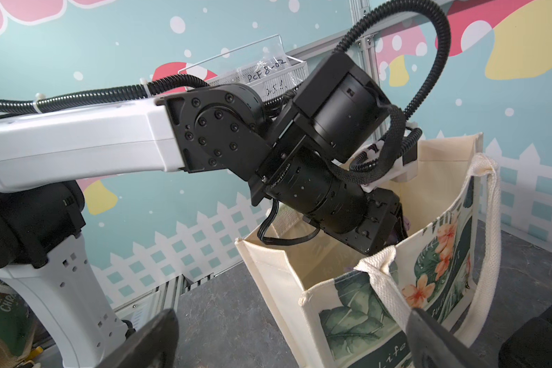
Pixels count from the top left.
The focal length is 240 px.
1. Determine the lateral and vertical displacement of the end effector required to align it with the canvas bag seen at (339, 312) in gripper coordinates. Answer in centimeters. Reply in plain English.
Shift 3.8 cm to the right and 8.7 cm down.
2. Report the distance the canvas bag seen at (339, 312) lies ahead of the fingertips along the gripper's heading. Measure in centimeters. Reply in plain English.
I'd say 7.5 cm.
